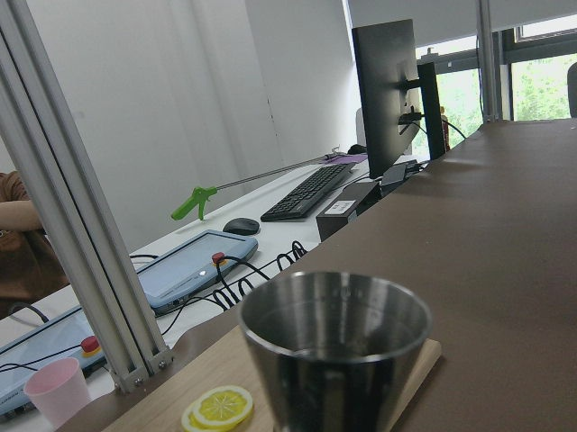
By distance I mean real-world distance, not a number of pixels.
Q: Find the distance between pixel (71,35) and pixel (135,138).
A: 24.2 in
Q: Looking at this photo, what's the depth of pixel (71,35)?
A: 86.5 in
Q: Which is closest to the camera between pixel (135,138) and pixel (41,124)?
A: pixel (41,124)
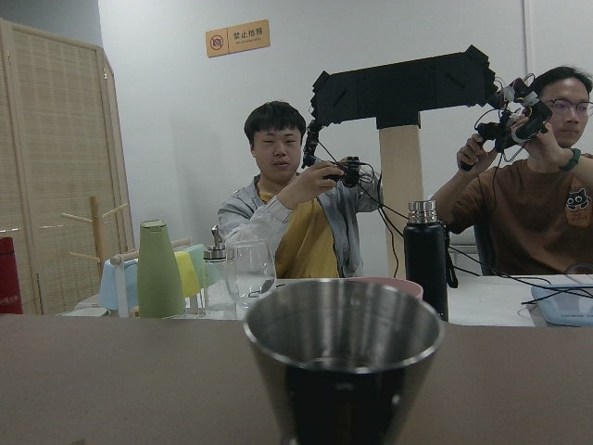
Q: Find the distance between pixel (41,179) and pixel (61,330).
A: 48.8 in
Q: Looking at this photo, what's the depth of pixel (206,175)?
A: 105.5 in
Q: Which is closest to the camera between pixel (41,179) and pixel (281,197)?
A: pixel (281,197)
